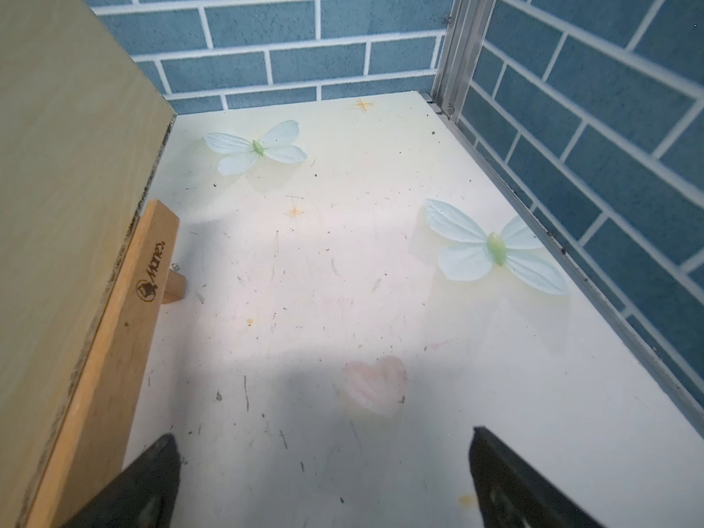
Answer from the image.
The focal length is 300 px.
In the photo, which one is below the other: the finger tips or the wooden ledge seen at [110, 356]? The finger tips.
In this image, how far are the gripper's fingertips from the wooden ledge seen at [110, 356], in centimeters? Around 9.0 centimeters.
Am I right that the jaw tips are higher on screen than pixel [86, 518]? Yes.
